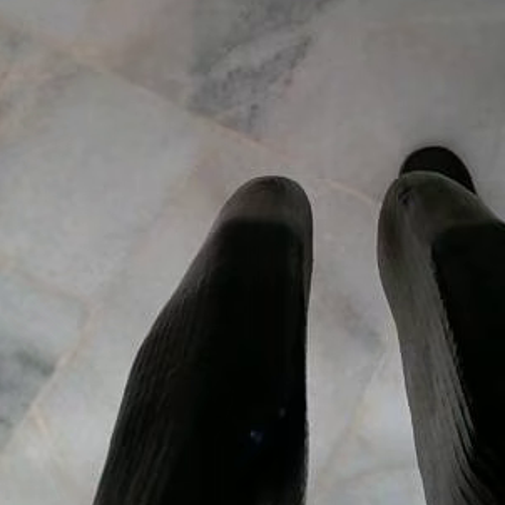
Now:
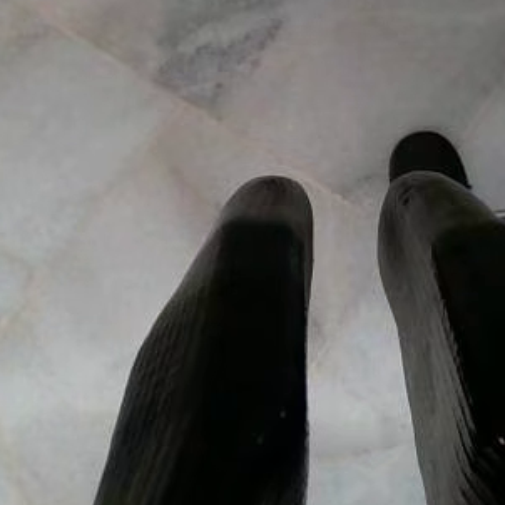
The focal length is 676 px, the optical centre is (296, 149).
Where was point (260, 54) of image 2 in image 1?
[291, 72]
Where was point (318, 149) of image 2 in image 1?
[358, 160]
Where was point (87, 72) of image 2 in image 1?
[124, 107]
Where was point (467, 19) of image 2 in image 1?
[494, 17]
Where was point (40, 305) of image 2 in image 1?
[98, 340]
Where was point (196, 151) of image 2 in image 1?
[237, 174]
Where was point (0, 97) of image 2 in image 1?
[41, 140]
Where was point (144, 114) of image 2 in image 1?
[183, 142]
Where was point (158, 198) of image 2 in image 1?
[204, 224]
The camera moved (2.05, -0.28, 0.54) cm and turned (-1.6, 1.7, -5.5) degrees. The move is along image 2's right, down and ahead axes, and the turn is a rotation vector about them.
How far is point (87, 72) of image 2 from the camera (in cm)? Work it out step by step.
Same point in image 1: (124, 107)
Lens distortion: small
Corrected for the turn = (124, 107) rotated by (1.6, -1.7, 5.5) degrees = (108, 70)
Disparity in x = 108 - 87 = 21 px
Pixels from centre = 108 - 296 = -188 px
Depth = (focal length × move right - pixels from centre × move ahead) / disparity = (676 × 2.05 - (-188) × 0.54) / 21 = (1385.8 - (-101.52)) / 21 = 1487.32 / 21 = 70.8 cm
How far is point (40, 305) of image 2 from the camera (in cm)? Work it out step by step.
Same point in image 1: (98, 340)
Lens distortion: small
Corrected for the turn = (98, 340) rotated by (1.6, -1.7, 5.5) degrees = (61, 301)
Disparity in x = 61 - 40 = 21 px
Pixels from centre = 61 - 296 = -235 px
Depth = (focal length × move right - pixels from centre × move ahead) / disparity = (676 × 2.05 - (-235) × 0.54) / 21 = (1385.8 - (-126.9)) / 21 = 1512.7 / 21 = 72.0 cm
